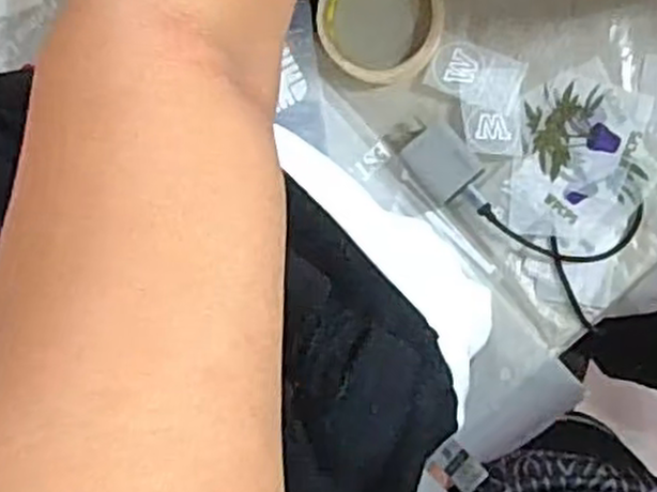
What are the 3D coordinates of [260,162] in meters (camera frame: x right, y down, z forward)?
(-0.022, -0.027, 0.266)

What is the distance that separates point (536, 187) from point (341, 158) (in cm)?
14.9

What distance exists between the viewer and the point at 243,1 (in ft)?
0.934

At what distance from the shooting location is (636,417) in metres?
1.316

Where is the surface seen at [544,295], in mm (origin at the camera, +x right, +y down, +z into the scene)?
(155, 36, 579)

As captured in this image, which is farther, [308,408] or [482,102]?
[482,102]

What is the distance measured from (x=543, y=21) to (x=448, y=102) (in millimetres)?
90

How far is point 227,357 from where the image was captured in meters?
0.216

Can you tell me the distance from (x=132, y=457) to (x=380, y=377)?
0.202 m

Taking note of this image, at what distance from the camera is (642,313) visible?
85.1 centimetres

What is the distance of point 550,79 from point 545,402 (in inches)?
9.38

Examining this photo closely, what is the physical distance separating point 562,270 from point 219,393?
0.416 m

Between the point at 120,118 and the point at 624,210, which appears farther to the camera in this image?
the point at 624,210

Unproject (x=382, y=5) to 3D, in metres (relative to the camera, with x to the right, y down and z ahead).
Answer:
(0.041, -0.180, 0.608)

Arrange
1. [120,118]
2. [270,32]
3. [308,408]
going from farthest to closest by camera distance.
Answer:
[308,408] → [270,32] → [120,118]

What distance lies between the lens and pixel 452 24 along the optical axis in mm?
597

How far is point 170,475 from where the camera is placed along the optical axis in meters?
0.185

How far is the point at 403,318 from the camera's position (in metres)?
0.434

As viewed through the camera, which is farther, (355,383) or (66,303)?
(355,383)

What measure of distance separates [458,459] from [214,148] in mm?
342

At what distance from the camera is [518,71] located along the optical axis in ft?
1.939

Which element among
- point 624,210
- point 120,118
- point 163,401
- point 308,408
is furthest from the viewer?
point 624,210

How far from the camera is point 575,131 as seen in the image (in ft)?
1.905
